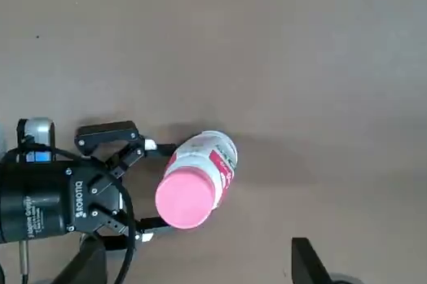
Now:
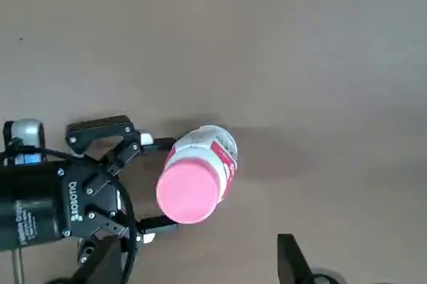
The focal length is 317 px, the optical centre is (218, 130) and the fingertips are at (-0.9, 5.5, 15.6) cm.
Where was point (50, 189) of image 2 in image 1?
[58, 187]
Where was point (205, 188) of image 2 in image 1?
[200, 195]
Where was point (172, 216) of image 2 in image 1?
[168, 220]
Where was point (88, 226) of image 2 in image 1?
[91, 223]
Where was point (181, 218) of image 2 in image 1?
[177, 223]
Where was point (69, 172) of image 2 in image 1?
[76, 172]
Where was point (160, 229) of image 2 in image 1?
[158, 230]
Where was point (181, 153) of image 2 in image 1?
[181, 161]
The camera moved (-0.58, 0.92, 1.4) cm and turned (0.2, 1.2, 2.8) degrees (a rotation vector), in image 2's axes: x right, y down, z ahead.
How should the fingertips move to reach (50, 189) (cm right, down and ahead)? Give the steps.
Same point in image 1: (58, 187)
Lens distortion: small
Corrected for the turn = (58, 187) rotated by (-0.2, -1.2, -2.8) degrees = (53, 197)
Disparity in y = 197 - 189 = 8 px, too small to triangulate
Depth by eye ~ 25.1 cm
Right of the camera ~ -13.5 cm
Down from the camera ~ 4.7 cm
From the fingertips = (right, down, depth) - fingertips = (-13.5, 4.7, 25.1) - (-0.9, 5.5, 15.6) = (-12.6, -0.8, 9.5) cm
Between the fingers? no
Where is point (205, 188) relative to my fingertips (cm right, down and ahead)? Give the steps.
Same point in image 1: (200, 195)
Lens distortion: small
Corrected for the turn = (200, 195) rotated by (-0.2, -1.2, -2.8) degrees = (197, 197)
Disparity in y = 197 - 188 = 9 px, too small to triangulate
Depth by eye ~ 19.4 cm
Right of the camera = (x - centre x) * depth / focal length = (205 - 218) * 19.4 / 317 = -0.8 cm
Down from the camera = (y - centre y) * depth / focal length = (188 - 130) * 19.4 / 317 = 3.5 cm
From the fingertips = (right, down, depth) - fingertips = (-0.8, 3.5, 19.4) - (-0.9, 5.5, 15.6) = (0.1, -2.0, 3.8) cm
Between the fingers? no
